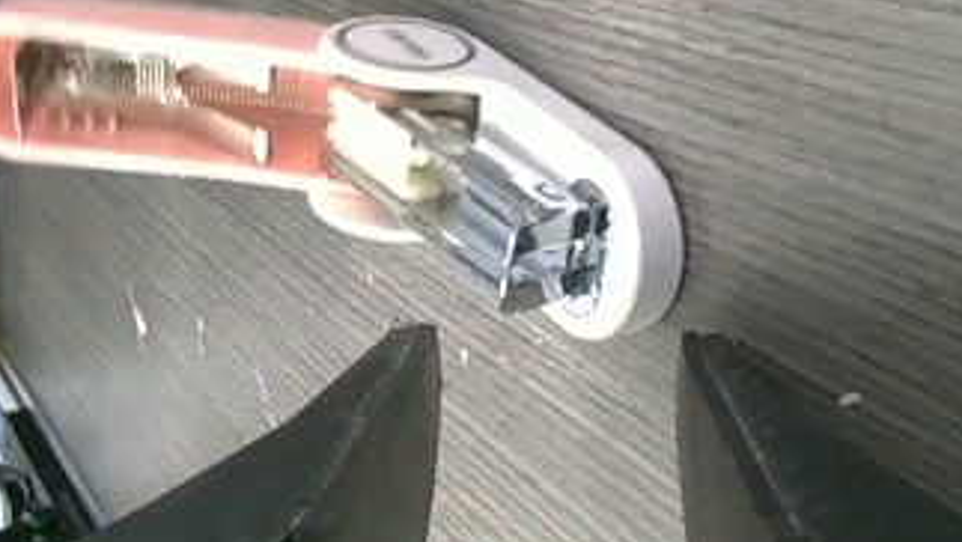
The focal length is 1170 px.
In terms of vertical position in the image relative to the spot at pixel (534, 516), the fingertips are further up.
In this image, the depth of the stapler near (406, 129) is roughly 167 mm.
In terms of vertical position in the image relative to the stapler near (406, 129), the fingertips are further down.
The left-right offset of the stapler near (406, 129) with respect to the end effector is 22 mm to the left.
